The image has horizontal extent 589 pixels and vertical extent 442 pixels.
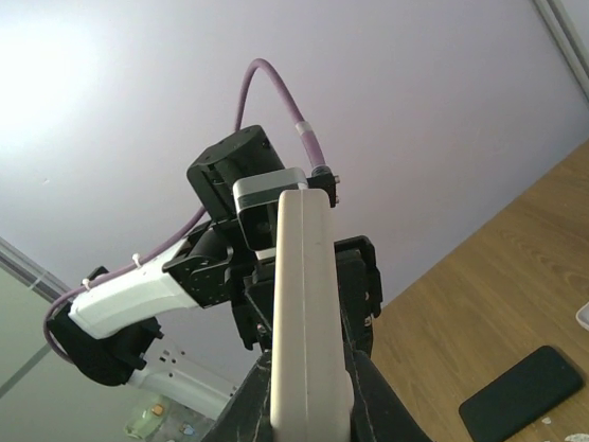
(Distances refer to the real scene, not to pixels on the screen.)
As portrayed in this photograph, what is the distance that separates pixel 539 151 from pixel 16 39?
94.5 centimetres

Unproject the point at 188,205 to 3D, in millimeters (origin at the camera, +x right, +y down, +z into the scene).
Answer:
(-197, -29, 782)

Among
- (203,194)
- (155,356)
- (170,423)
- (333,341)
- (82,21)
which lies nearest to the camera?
(333,341)

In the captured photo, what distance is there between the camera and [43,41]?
677 millimetres

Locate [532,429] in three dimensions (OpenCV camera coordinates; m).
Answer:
(0.273, 0.240, 0.454)

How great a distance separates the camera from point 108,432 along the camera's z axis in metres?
0.98

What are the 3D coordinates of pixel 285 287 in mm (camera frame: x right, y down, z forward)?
(-2, 13, 82)

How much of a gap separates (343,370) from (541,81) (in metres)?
0.88

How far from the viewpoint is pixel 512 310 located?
59.5 cm

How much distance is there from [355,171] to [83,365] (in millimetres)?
538

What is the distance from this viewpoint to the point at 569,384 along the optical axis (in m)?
0.45

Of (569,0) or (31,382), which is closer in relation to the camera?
(569,0)

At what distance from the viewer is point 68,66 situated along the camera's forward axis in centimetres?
69.1

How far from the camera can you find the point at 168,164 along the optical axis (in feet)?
2.48

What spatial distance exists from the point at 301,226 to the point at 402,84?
0.72 m

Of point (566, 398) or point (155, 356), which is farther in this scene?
point (155, 356)

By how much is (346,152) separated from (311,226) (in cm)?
69.8

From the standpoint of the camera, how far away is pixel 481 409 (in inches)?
20.01

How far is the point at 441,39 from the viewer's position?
2.377 feet

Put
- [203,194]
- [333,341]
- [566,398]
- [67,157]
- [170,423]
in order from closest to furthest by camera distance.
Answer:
[333,341], [203,194], [566,398], [67,157], [170,423]

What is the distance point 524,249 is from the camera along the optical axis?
661 millimetres

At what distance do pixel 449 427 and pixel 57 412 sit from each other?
0.88 m

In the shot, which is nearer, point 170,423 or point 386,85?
point 386,85
